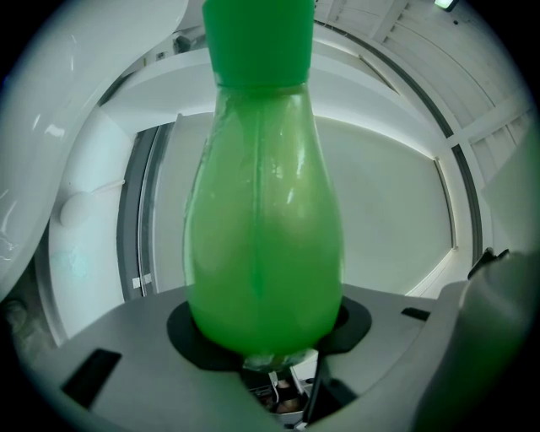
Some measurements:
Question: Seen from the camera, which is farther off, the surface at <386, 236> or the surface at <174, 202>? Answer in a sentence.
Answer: Of the pair the surface at <386, 236> and the surface at <174, 202>, the one farther out is the surface at <174, 202>.

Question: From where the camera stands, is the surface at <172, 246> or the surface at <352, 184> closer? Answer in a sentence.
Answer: Comparing the surface at <172, 246> with the surface at <352, 184>, the nearer to the camera is the surface at <352, 184>.

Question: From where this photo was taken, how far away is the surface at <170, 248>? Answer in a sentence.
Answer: The estimated depth of the surface at <170, 248> from the camera is 310mm.

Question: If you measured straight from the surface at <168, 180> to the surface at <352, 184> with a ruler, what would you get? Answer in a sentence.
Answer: A string stretched from the surface at <168, 180> to the surface at <352, 184> would measure 505mm.

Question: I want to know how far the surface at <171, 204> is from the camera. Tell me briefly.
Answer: From the lens, the surface at <171, 204> is about 315mm away.

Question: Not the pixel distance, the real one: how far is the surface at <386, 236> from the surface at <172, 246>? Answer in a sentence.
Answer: A straight line from the surface at <386, 236> to the surface at <172, 246> would be 589mm long.

